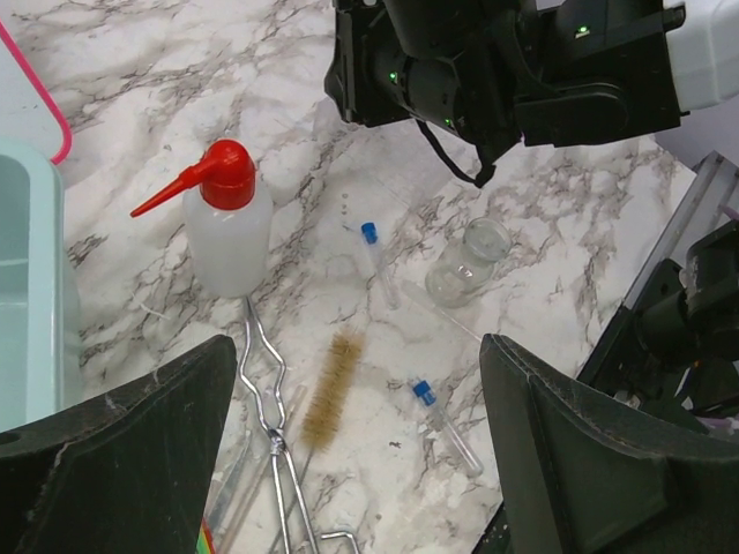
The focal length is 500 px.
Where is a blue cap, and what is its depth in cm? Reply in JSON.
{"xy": [367, 227], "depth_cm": 46.0}
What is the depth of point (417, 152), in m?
0.522
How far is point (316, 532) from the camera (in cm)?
34.8
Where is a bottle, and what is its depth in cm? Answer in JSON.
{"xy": [463, 270], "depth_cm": 40.3}
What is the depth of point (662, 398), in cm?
45.7
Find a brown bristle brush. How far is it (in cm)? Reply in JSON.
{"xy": [320, 424], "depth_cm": 37.6}
